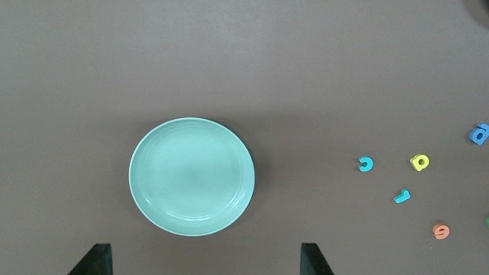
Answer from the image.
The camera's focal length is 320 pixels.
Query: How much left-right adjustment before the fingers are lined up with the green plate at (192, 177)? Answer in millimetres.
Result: Left: 47 millimetres
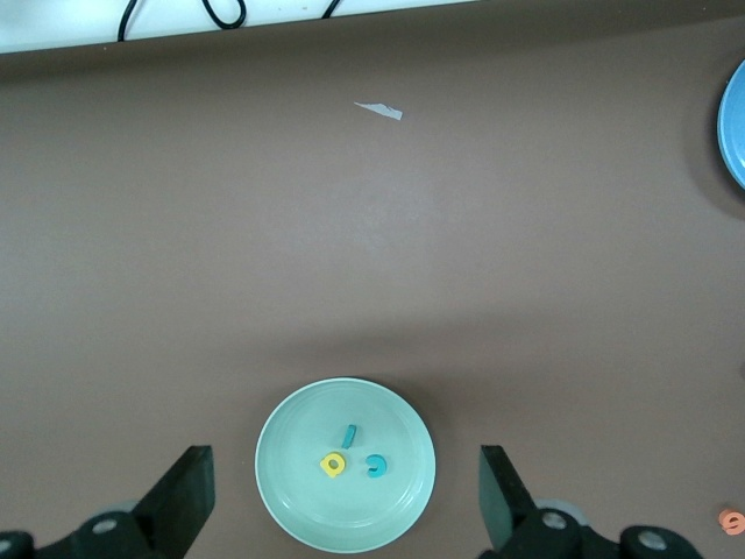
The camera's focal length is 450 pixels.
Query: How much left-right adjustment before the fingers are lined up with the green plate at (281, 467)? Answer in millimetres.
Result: Left: 98 millimetres
